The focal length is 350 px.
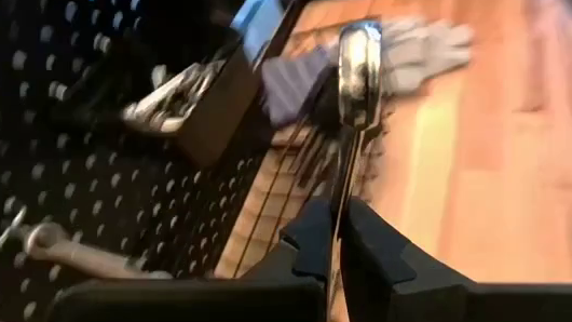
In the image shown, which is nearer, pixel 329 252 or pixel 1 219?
pixel 329 252

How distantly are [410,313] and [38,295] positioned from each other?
0.890ft

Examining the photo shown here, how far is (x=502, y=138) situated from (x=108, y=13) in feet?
1.318

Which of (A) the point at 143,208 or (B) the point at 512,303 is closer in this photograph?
(B) the point at 512,303

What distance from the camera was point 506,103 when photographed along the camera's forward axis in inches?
15.82

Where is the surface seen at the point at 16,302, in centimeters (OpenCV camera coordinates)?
(-17.2, 9.0, 22.9)

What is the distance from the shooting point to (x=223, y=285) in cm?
3.7

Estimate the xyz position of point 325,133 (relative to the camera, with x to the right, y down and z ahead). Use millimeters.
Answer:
(45, -31, 393)

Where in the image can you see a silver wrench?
[359, 66]

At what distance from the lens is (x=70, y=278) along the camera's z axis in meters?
0.256

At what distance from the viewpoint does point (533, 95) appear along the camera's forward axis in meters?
0.393

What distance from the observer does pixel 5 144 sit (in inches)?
8.61

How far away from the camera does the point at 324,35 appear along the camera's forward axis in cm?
63.2

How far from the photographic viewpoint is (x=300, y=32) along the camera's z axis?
0.665 meters

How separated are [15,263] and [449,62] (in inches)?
19.55

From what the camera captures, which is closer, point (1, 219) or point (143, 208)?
point (1, 219)

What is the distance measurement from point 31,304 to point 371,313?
10.09 inches

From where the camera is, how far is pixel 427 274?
0.199 ft
